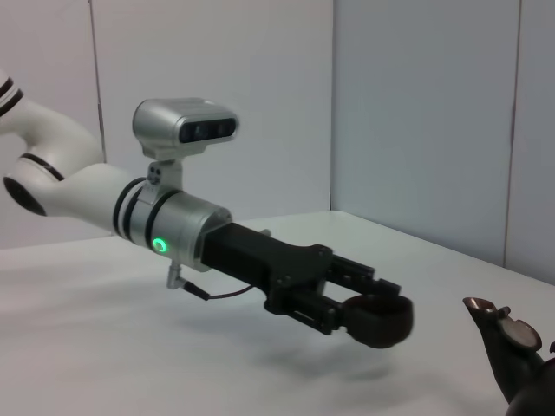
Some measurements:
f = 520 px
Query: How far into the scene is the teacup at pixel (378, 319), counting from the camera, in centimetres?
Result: 34
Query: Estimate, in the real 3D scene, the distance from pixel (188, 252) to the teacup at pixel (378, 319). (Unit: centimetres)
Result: 16
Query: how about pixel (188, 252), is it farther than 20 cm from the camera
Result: Yes
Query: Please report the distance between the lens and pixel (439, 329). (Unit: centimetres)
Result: 49
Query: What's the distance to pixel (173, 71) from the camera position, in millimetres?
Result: 803
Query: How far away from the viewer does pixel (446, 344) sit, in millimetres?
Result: 462
